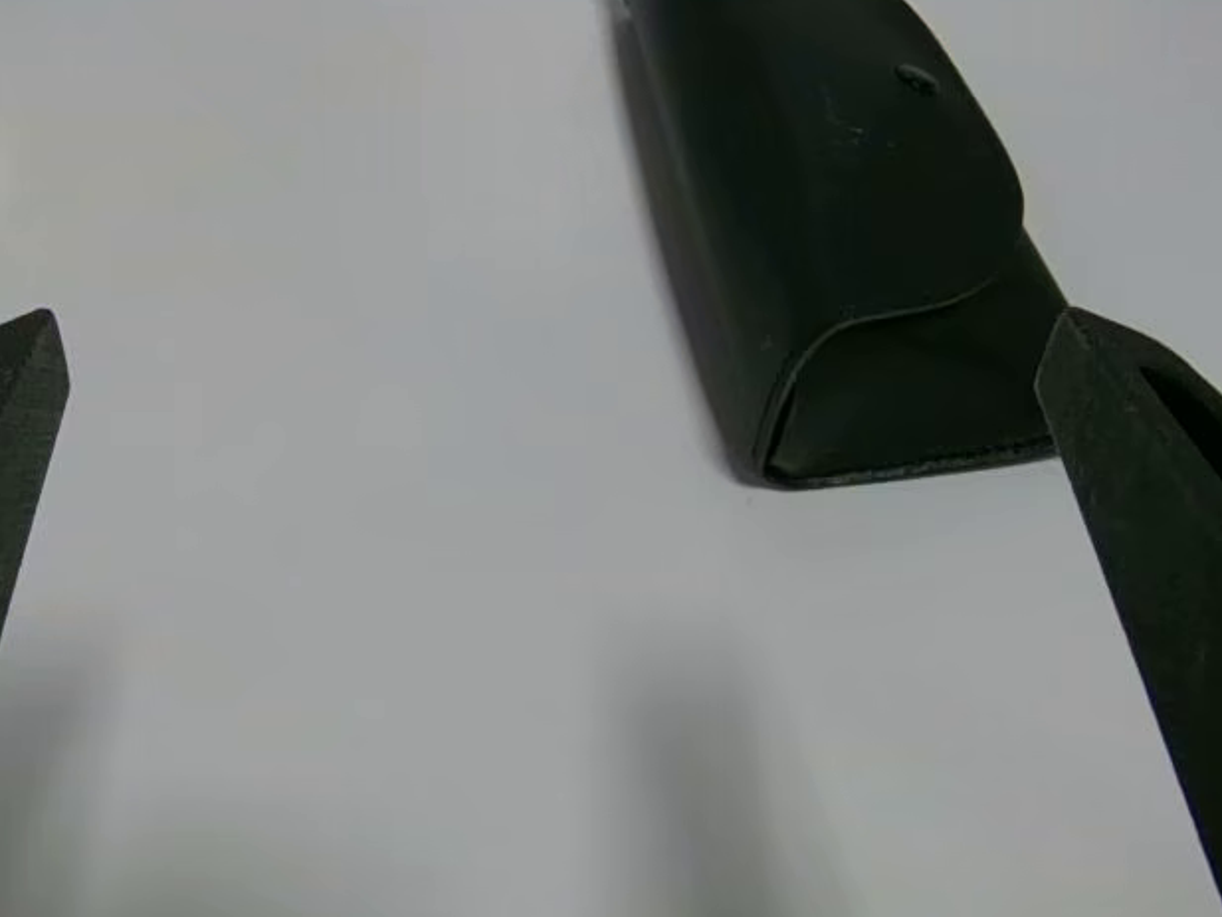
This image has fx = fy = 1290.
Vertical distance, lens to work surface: 183 mm
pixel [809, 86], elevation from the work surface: 41 mm
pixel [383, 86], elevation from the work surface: 0 mm
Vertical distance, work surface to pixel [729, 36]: 39 mm
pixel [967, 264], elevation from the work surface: 39 mm
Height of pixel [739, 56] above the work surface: 39 mm
